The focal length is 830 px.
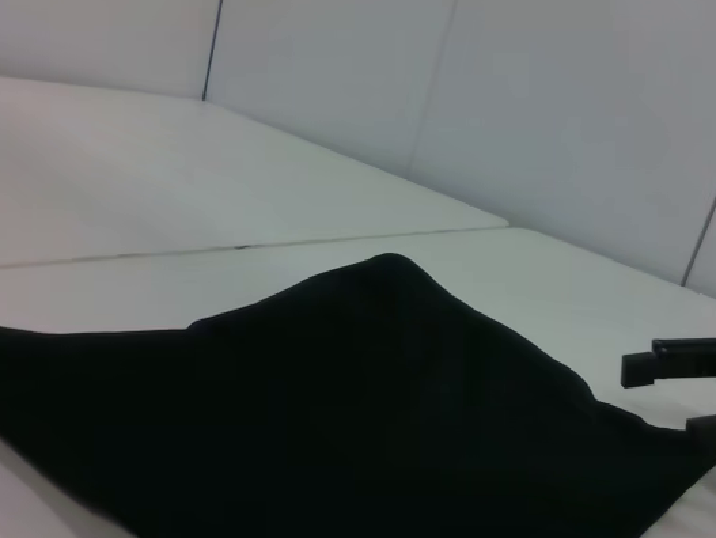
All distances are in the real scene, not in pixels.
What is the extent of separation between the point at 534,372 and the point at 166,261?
250 mm

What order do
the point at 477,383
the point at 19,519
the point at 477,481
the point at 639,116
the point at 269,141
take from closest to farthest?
1. the point at 19,519
2. the point at 477,481
3. the point at 477,383
4. the point at 639,116
5. the point at 269,141

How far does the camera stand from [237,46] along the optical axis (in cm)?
120.3

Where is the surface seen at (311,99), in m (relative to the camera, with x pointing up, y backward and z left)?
(0.233, -1.142, 0.064)

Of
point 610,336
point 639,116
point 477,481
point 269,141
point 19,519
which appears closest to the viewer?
point 19,519

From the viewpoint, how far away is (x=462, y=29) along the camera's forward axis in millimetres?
998

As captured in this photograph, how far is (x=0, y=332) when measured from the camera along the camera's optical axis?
372 mm

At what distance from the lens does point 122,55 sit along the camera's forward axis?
3.697 ft

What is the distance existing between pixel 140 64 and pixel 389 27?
0.354 meters

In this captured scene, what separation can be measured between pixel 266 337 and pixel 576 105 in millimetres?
606

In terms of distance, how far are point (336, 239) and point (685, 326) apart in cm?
31.3

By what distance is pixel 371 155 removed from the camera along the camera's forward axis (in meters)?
1.097

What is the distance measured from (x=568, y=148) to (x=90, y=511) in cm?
76.3

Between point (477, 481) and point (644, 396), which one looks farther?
point (644, 396)

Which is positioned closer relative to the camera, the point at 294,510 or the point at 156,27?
the point at 294,510

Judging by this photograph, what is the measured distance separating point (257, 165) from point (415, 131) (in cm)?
23.7

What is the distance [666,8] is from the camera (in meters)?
0.864

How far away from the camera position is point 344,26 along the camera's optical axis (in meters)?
1.095

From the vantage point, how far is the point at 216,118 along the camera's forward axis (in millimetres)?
1127

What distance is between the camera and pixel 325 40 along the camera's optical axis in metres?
1.116

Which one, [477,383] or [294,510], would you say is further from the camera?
[477,383]

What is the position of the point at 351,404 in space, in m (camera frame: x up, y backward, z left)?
(-0.066, -0.404, 0.003)

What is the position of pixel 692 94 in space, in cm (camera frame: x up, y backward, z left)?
(17.8, -85.9, -34.0)
